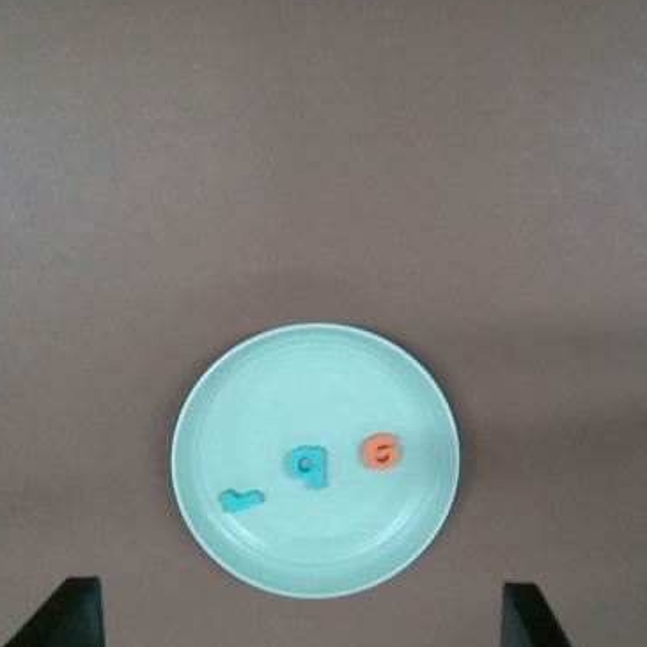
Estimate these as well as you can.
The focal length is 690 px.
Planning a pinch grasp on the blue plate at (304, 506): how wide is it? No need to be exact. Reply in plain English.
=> Something like 0.20 m.
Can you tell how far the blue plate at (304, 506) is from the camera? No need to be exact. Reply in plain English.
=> About 0.50 m.
